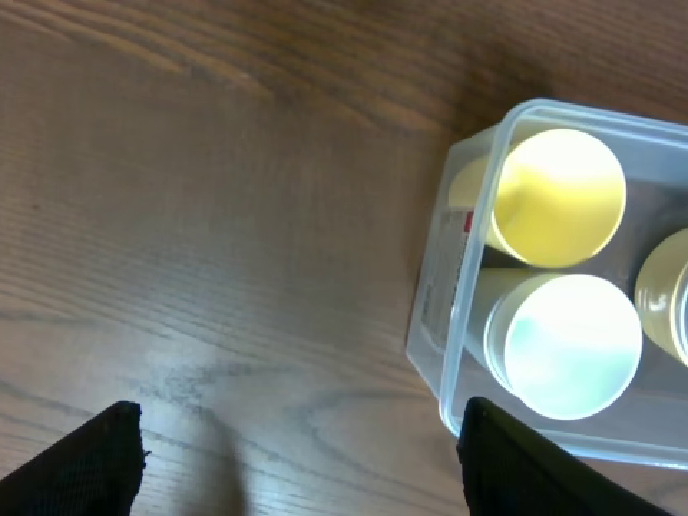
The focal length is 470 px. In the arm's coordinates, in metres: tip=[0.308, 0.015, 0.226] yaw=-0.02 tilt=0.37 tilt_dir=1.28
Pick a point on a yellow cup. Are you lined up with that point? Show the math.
Yellow cup: at (561, 199)
Where the gripper would land: (255, 271)
Error right in the picture ≈ 0.191 m
Error up in the picture ≈ 0.052 m
Picture right, in the arm's axes = (cos(yaw), sin(yaw)) = (cos(-0.02), sin(-0.02)) = (1.000, -0.020)
Picture up, in the arm's axes = (-sin(yaw), cos(yaw)) = (0.020, 1.000)
Move = error right × picture right + error up × picture up = 0.191 × (1.000, -0.020) + 0.052 × (0.020, 1.000) = (0.192, 0.048) m
New position = tip + move = (0.308, 0.015) + (0.192, 0.048) = (0.500, 0.063) m
Distance to move = √(0.192² + 0.048²) = 0.198 m
Lined up (within 0.02 m)? 0.198 ≥ 0.02, so no
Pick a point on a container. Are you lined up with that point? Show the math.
Container: at (671, 424)
Where the gripper would land: (255, 271)
Error right in the picture ≈ 0.338 m
Error up in the picture ≈ -0.127 m
Picture right, in the arm's axes = (cos(yaw), sin(yaw)) = (cos(-0.02), sin(-0.02)) = (1.000, -0.020)
Picture up, in the arm's axes = (-sin(yaw), cos(yaw)) = (0.020, 1.000)
Move = error right × picture right + error up × picture up = 0.338 × (1.000, -0.020) + (-0.127) × (0.020, 1.000) = (0.335, -0.134) m
New position = tip + move = (0.308, 0.015) + (0.335, -0.134) = (0.643, -0.119) m
Distance to move = √(0.335² + (-0.134)²) = 0.361 m
Lined up (within 0.02 m)? 0.361 ≥ 0.02, so no
